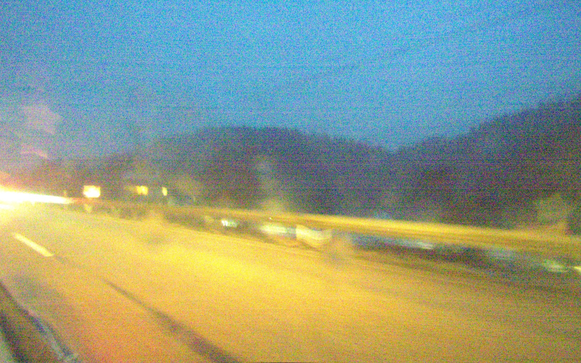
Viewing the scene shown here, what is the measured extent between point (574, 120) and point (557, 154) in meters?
2.46

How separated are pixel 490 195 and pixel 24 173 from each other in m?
98.1

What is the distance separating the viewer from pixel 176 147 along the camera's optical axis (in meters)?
3.34

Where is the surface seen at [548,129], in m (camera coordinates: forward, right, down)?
(17.85, 15.52, -2.93)

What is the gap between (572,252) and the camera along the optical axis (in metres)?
4.36

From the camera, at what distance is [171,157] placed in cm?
330

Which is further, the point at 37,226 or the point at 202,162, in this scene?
the point at 202,162

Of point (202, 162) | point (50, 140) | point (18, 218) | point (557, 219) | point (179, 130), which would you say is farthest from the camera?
point (202, 162)

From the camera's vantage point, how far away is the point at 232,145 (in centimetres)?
3437

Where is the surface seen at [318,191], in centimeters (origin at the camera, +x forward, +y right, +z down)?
(5167, 557, 176)

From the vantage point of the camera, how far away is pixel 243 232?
30.2 metres

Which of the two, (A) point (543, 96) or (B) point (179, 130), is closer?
(B) point (179, 130)

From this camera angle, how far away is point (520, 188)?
65.9ft

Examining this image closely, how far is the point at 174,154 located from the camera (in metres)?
3.34

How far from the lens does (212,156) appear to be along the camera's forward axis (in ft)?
111

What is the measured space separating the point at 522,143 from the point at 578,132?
3012 mm

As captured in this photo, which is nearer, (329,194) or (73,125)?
(73,125)

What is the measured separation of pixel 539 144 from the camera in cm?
2101

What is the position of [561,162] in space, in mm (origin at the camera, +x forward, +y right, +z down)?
(17396, 15898, -1027)

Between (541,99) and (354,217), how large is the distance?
61.2 ft

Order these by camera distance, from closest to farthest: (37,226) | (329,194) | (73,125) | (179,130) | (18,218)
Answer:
(179,130) → (37,226) → (18,218) → (73,125) → (329,194)

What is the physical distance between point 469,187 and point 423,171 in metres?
3.22

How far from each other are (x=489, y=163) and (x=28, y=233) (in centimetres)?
2641
